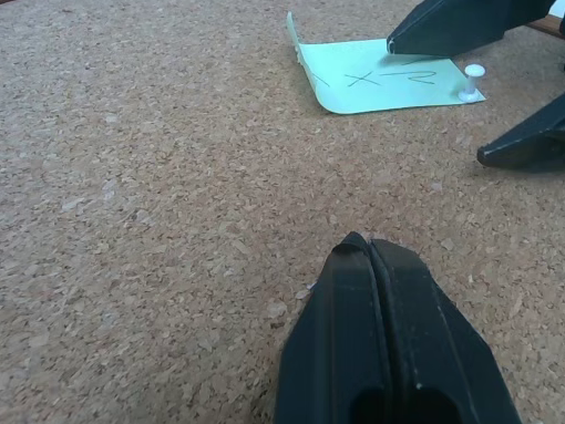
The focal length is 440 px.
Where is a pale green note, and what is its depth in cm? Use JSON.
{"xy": [356, 76], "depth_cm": 16.4}
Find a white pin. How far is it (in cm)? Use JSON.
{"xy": [469, 95], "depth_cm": 16.3}
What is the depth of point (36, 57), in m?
0.153
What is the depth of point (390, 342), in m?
0.066
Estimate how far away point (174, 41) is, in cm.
16.9
